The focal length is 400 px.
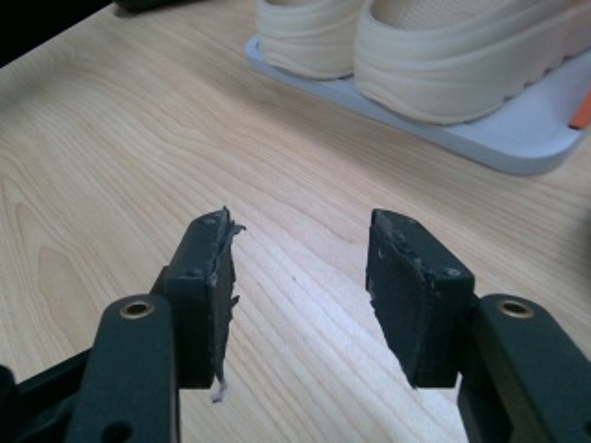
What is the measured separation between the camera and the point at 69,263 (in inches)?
9.19

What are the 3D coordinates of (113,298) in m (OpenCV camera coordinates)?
(-0.099, 0.042, 0.212)

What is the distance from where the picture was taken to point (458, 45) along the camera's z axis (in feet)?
0.624

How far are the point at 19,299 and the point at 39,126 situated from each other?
185 millimetres

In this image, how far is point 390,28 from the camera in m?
0.198

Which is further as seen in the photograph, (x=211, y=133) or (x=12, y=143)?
(x=12, y=143)

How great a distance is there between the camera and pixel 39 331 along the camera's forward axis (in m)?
0.208

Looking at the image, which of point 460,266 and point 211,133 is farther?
point 211,133

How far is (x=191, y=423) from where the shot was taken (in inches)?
6.51

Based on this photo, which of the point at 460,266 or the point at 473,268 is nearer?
the point at 460,266

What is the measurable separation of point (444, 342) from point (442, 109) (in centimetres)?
16.4

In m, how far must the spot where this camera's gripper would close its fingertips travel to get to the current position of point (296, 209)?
0.113

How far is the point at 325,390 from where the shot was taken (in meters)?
0.164

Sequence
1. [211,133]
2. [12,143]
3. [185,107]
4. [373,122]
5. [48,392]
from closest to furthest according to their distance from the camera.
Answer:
[48,392]
[373,122]
[211,133]
[185,107]
[12,143]

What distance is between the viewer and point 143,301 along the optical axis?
0.229 feet

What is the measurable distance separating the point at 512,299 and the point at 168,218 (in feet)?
0.665

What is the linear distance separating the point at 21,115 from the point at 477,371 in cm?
42.7

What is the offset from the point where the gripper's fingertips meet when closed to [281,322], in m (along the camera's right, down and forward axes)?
(-0.008, 0.040, 0.073)

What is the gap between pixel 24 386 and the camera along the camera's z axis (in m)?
0.059

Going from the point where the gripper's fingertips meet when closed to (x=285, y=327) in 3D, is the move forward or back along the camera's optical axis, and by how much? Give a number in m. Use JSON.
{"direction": "forward", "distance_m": 0.071}

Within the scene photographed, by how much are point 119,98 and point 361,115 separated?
214 mm

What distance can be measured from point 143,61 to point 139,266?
238 millimetres

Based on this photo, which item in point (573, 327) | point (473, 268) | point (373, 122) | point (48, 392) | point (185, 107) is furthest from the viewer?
point (185, 107)

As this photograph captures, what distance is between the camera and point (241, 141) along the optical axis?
27.0 cm

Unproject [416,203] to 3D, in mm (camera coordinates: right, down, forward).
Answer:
(62, -9, 211)

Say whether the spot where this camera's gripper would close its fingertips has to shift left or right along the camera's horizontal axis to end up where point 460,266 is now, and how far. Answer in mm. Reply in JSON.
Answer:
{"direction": "right", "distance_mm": 30}

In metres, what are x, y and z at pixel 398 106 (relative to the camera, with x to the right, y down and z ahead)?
(0.054, -0.062, 0.219)
